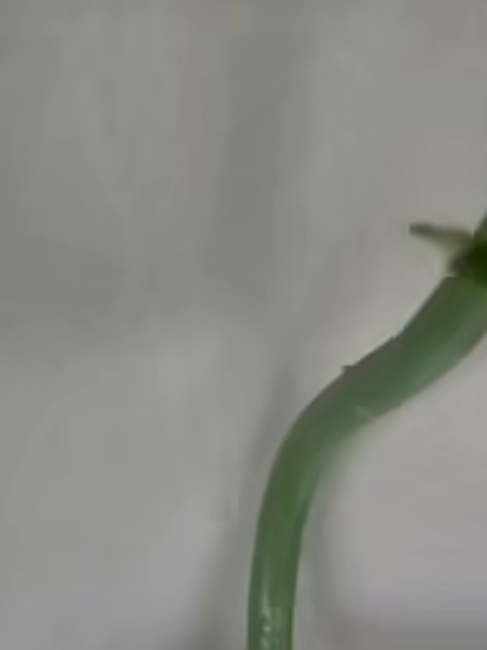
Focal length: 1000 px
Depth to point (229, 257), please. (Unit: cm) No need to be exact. 8
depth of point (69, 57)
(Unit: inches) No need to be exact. 3
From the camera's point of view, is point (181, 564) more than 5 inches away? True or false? false
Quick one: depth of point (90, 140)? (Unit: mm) 78
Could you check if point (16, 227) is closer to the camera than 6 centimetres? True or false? false
